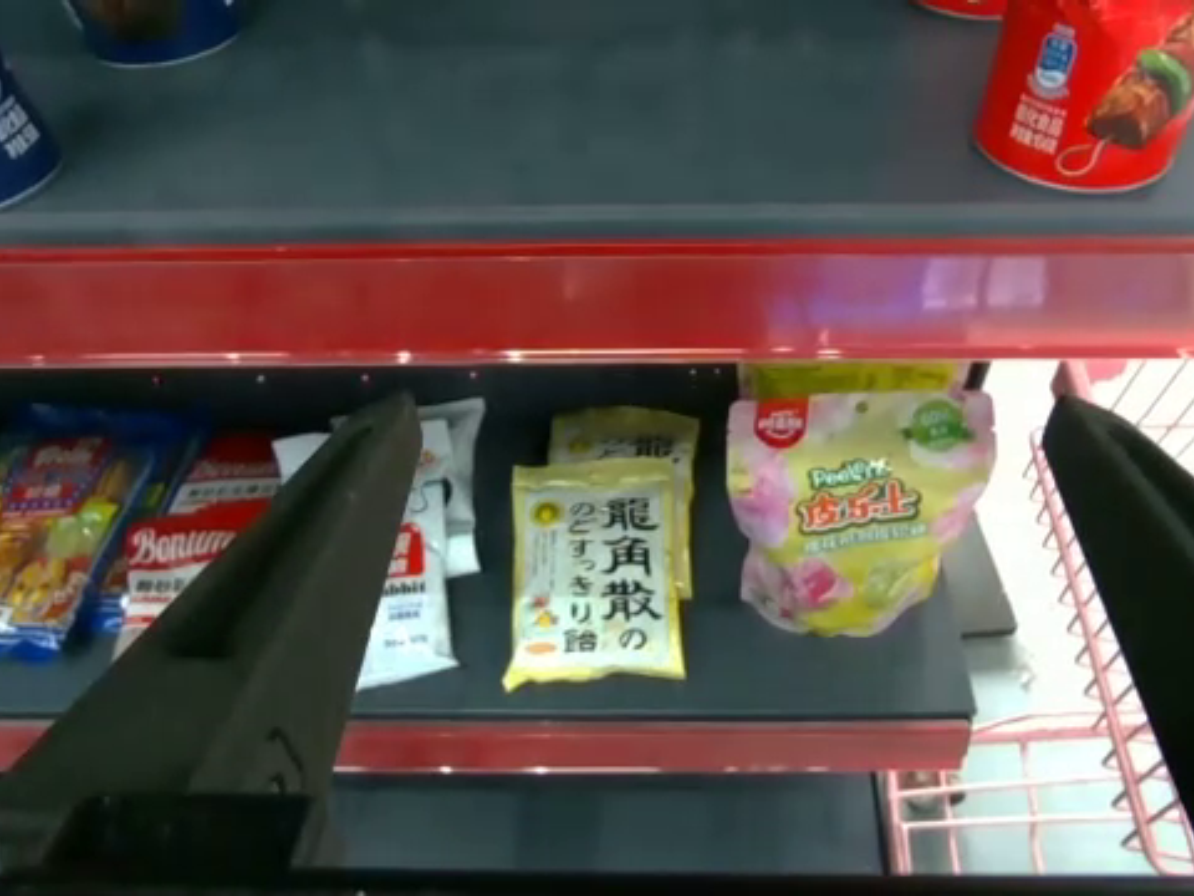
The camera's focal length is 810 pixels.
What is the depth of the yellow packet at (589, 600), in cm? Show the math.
True size ≈ 17.7 cm
Edge pixels: (581, 464), (594, 678)
Apparent size = sqrt((594 - 581)^2 + (678 - 464)^2) = 214 px
Distance from the camera = focal length * true size / apparent size = 810 * 17.7 / 214 = 67.0 cm
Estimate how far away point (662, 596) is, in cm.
65.5
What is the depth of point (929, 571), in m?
0.627
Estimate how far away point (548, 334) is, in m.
0.273
